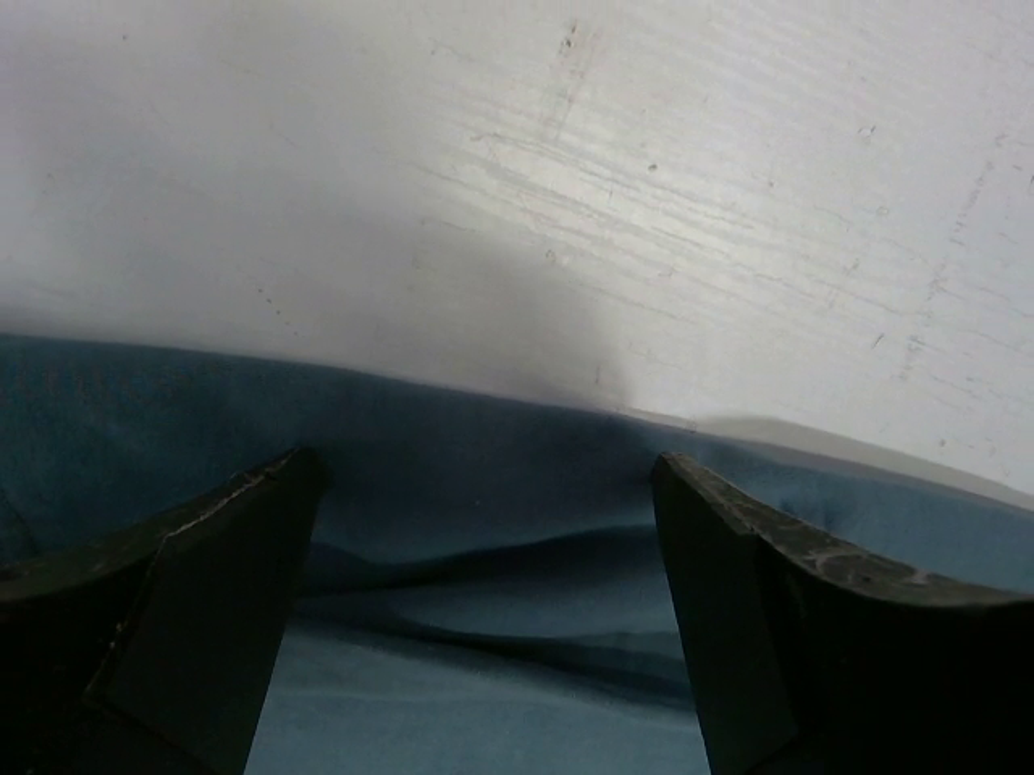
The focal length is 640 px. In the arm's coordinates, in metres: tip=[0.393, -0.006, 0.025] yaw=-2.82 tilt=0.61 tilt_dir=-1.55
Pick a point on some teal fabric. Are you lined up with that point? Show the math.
Teal fabric: at (482, 628)
Spot straight below the gripper: (476, 451)
Error right in the picture ≈ 0.001 m
Error up in the picture ≈ -0.053 m
Picture right, in the arm's axes = (cos(yaw), sin(yaw)) = (cos(-2.82), sin(-2.82)) = (-0.949, -0.316)
Picture up, in the arm's axes = (-sin(yaw), cos(yaw)) = (0.316, -0.949)
Move = error right × picture right + error up × picture up = 0.001 × (-0.949, -0.316) + (-0.053) × (0.316, -0.949) = (-0.018, 0.050) m
Target = tip + move = (0.393, -0.006) + (-0.018, 0.050) = (0.375, 0.044) m
Distance to move = √((-0.018)² + 0.050²) = 0.053 m
Lined up (within 0.02 m)? 0.053 ≥ 0.02, so no
